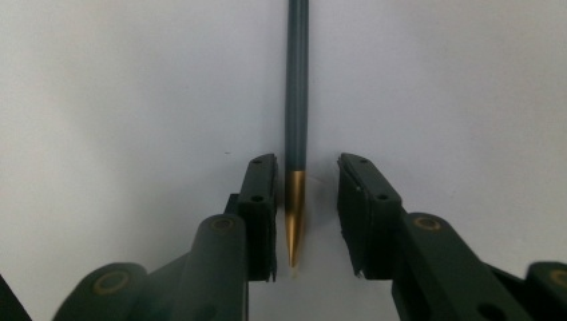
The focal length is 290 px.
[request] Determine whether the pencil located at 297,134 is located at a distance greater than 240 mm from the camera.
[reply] No.
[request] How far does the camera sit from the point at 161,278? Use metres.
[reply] 0.058 m or so.
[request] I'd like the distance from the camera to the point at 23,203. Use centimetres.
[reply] Close to 11.6 cm.
